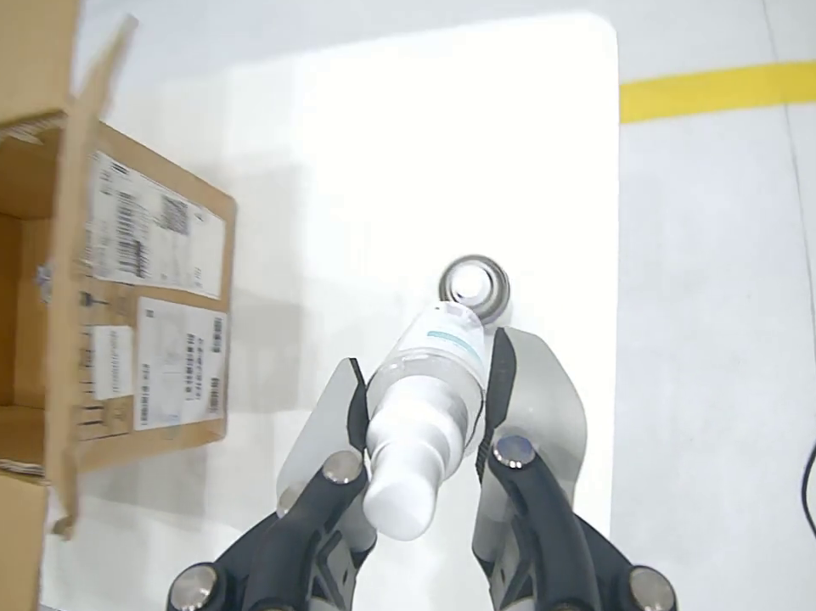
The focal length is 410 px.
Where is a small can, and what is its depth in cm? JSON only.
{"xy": [472, 288], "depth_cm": 23.8}
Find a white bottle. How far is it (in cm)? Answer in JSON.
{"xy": [419, 422], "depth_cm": 9.3}
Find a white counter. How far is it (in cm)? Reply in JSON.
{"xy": [436, 148], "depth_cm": 34.7}
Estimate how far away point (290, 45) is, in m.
1.086
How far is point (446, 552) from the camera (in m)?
0.345
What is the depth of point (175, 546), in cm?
40.7
